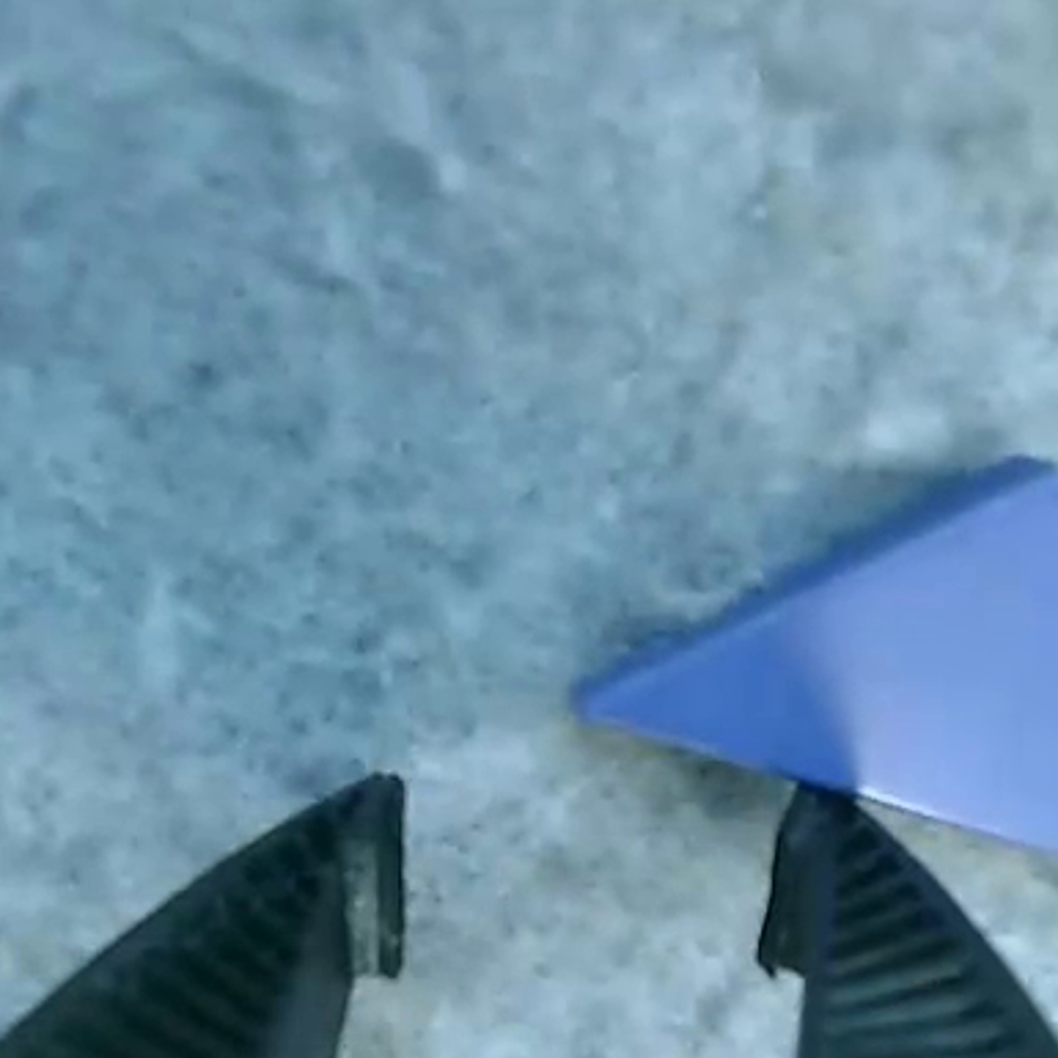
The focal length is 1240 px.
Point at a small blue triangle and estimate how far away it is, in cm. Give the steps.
Location: (938, 671)
Endpoints: (893, 803), (990, 468)
Span in the image = sqrt((990 - 893)**2 + (803 - 468)**2) = 349 px
Real span ~ 3.3 cm
Depth = focal length * real span / span in the image = 1240 * 3.3 / 349 = 11.7 cm
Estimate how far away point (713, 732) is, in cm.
11.7
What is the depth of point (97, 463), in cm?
11.4
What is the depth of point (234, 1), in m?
0.107
